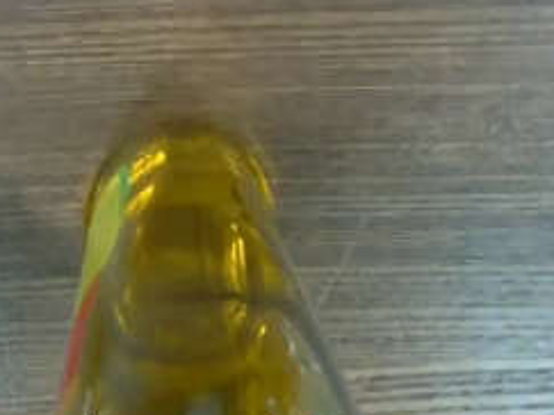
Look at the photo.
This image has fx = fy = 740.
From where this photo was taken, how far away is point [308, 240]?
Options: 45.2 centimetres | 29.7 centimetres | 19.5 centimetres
19.5 centimetres
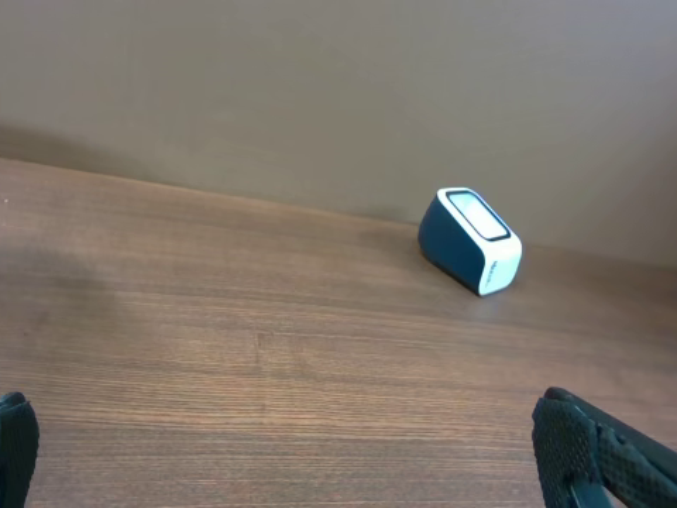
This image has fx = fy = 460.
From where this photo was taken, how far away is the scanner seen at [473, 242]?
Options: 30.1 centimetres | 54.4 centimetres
54.4 centimetres
